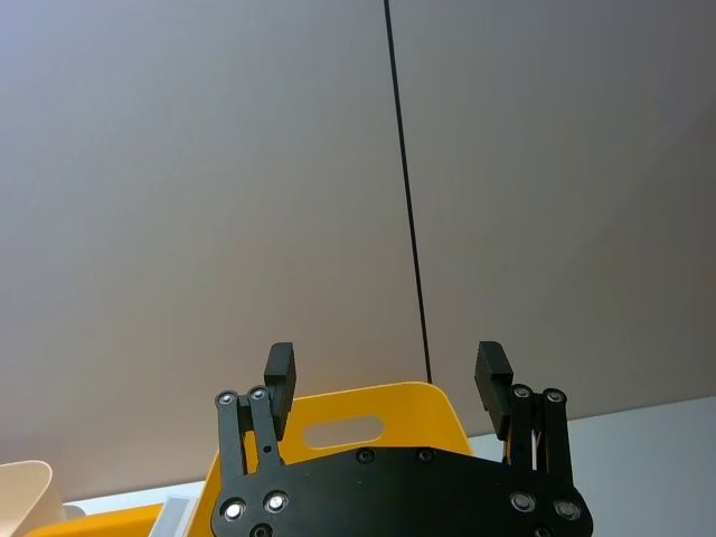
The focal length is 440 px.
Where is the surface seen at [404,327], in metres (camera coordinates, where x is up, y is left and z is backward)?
(-0.061, -0.046, -0.458)

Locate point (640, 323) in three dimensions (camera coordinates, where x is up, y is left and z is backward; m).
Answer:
(-0.059, -0.300, -0.467)

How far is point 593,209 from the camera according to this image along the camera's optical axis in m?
0.424

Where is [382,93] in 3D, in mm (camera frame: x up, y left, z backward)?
(153, -19, -382)

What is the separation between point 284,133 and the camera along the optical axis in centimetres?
39.0

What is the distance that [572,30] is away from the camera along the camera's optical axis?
37.0cm

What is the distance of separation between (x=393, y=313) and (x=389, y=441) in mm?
126

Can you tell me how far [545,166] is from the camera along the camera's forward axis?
40.8 cm

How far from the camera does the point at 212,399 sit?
47.5 cm

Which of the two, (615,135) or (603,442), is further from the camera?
(603,442)

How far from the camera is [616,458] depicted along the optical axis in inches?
17.36

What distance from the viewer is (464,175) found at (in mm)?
408

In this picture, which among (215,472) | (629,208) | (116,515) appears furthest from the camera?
(629,208)

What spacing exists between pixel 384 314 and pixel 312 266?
0.089m

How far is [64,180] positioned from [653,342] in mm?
615

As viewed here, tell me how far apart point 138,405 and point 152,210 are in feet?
0.713

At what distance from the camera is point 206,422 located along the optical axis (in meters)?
0.483

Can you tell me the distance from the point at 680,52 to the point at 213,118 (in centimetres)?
41.1

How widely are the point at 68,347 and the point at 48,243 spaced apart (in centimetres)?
11.0

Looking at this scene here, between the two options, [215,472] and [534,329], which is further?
[534,329]

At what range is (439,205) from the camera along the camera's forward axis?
0.417 meters

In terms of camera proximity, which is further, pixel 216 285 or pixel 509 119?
pixel 216 285

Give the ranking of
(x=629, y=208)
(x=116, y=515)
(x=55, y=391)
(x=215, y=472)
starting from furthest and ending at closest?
(x=55, y=391) → (x=629, y=208) → (x=116, y=515) → (x=215, y=472)
